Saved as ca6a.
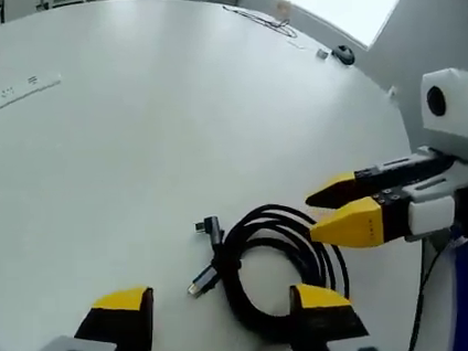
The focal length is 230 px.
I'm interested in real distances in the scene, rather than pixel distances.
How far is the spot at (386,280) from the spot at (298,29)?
2155 millimetres
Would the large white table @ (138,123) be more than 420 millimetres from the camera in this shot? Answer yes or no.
no
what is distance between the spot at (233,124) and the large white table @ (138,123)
118 millimetres
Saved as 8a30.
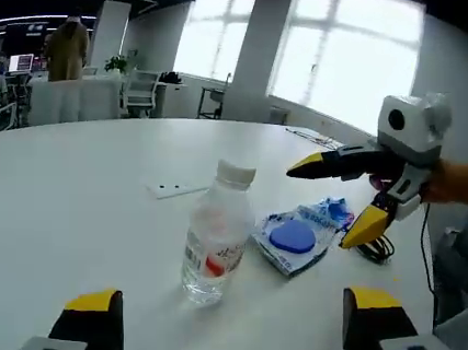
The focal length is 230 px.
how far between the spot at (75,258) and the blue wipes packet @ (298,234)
377 millimetres
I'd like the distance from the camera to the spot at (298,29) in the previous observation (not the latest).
1755 millimetres
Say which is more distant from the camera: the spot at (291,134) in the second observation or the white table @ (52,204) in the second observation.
the spot at (291,134) in the second observation
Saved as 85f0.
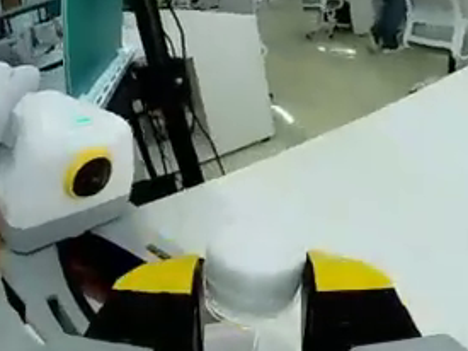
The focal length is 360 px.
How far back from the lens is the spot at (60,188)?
137 millimetres
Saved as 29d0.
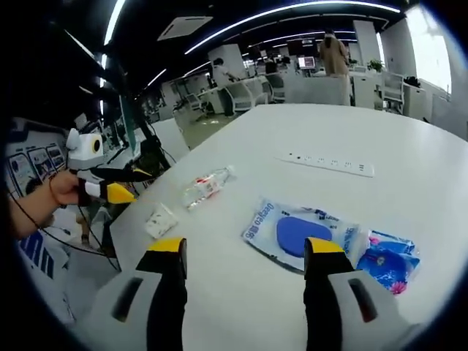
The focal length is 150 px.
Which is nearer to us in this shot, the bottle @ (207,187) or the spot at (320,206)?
the spot at (320,206)
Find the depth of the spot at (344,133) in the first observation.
419 millimetres
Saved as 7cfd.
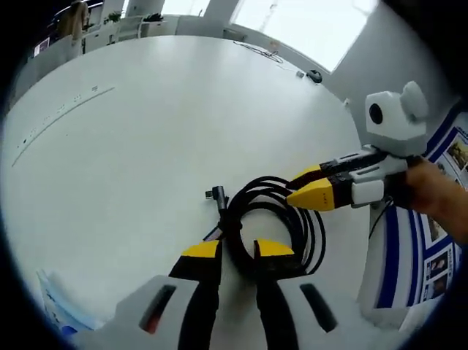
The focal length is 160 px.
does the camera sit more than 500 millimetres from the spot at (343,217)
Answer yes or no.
no
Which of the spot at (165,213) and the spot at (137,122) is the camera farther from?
the spot at (137,122)
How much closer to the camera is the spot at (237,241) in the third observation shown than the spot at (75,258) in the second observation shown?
121 millimetres
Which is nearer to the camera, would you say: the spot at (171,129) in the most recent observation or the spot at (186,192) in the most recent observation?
the spot at (186,192) in the most recent observation
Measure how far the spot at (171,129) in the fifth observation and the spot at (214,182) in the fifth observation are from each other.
92 millimetres
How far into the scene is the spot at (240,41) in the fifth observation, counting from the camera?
1601 millimetres
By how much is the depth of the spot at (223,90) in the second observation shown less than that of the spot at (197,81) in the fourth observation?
1259 millimetres
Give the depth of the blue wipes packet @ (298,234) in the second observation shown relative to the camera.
412 millimetres
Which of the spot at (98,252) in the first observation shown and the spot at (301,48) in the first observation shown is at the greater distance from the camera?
the spot at (301,48) in the first observation shown
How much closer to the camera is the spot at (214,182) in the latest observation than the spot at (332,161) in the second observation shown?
94 millimetres
